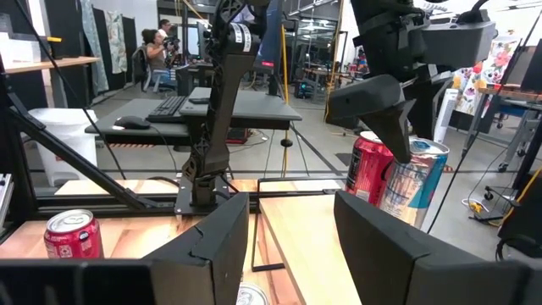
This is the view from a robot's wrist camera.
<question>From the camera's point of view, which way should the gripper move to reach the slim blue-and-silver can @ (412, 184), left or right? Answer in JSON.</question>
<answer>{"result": "right"}</answer>
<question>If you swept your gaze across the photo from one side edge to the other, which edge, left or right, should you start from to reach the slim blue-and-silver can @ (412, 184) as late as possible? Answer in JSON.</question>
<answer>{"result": "left"}</answer>
